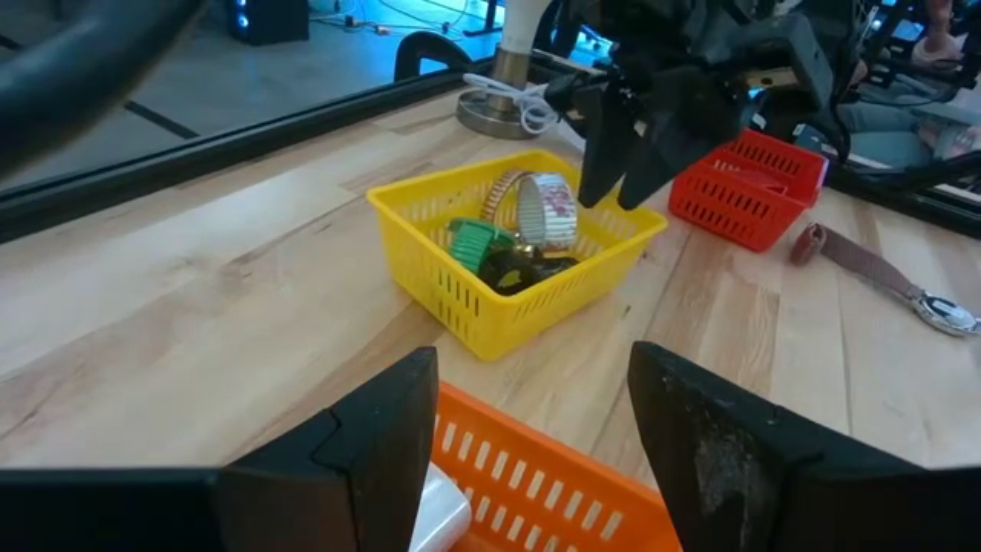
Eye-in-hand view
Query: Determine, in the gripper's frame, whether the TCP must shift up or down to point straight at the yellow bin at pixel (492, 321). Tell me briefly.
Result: Go down.
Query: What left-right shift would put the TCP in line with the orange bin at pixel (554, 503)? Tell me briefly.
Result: Estimate: 0.4 inches to the right.
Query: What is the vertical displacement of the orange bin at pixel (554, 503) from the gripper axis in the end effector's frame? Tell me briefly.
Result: 2.9 inches down.
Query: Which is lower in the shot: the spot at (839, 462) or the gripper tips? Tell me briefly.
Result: The spot at (839, 462) is lower in the shot.
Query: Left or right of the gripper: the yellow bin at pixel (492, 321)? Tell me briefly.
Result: I'm going with left.
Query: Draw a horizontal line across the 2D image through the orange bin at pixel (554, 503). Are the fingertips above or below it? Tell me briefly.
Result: In the 2D image, the fingertips are above the orange bin at pixel (554, 503).
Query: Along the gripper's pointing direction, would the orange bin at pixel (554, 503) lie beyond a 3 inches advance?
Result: no
